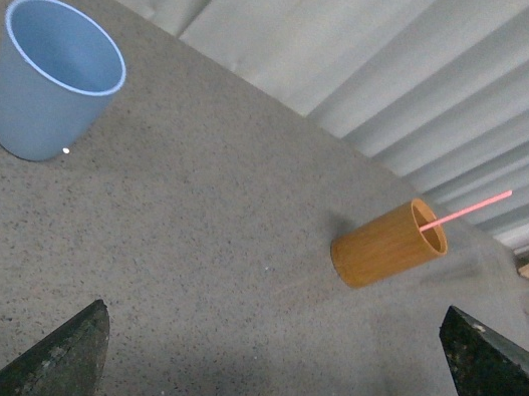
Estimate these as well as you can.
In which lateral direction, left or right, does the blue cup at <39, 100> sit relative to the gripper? left
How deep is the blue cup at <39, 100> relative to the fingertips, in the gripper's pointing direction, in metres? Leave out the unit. 0.191
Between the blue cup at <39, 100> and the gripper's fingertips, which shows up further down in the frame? the gripper's fingertips
